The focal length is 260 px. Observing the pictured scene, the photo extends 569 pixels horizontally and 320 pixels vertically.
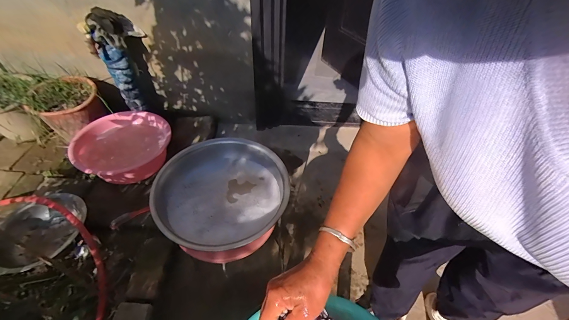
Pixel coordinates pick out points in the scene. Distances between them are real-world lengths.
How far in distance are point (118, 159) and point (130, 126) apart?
0.248 m

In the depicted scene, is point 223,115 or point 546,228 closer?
point 546,228

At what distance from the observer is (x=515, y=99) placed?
19.2cm

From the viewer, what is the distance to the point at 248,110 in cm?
156.8

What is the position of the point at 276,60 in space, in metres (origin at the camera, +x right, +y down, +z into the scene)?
(-0.037, -0.491, 1.280)

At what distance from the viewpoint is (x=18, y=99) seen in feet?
4.142

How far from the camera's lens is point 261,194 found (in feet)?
2.478

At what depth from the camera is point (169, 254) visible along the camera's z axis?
1.027 metres

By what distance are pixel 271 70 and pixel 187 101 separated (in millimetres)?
549

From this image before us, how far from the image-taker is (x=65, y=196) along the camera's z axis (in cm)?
115.2

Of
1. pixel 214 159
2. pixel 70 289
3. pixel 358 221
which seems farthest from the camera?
pixel 70 289

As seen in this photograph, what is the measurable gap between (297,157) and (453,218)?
42.57 inches

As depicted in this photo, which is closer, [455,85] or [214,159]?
[455,85]

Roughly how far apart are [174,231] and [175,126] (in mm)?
1054

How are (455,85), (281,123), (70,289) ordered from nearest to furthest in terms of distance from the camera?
(455,85), (70,289), (281,123)

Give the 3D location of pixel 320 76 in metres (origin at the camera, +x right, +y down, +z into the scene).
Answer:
(0.279, -0.653, 2.032)

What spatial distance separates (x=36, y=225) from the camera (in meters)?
1.135

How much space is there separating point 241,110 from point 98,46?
2.386 ft

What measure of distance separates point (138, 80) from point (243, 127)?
2.003 feet

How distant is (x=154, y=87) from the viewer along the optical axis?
1.479 meters

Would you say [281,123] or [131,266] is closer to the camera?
[131,266]

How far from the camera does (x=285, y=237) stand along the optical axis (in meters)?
1.157

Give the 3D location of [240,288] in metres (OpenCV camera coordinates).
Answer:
(-0.176, 0.512, 1.038)
